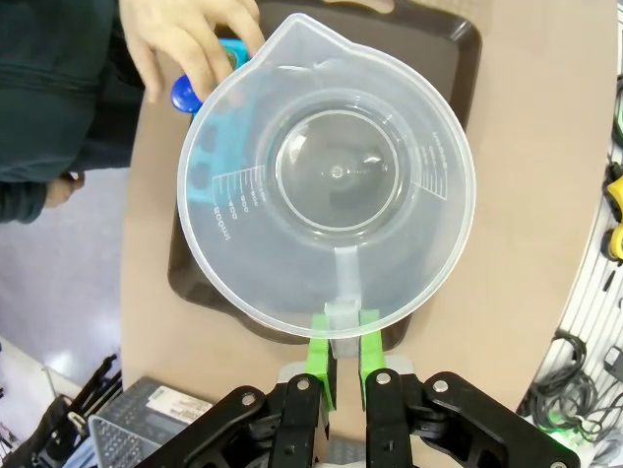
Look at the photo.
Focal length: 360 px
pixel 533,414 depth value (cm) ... 53.8
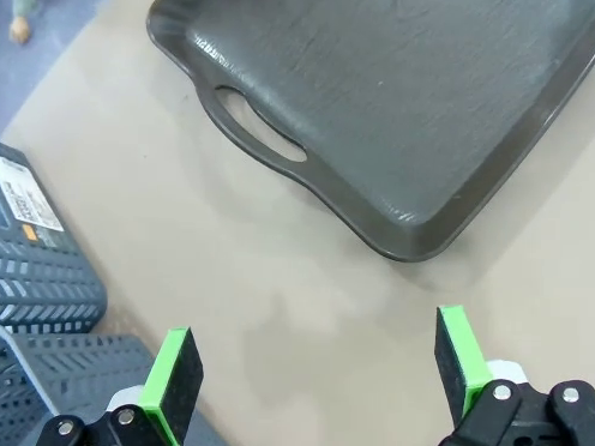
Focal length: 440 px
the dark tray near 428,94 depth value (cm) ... 27.3
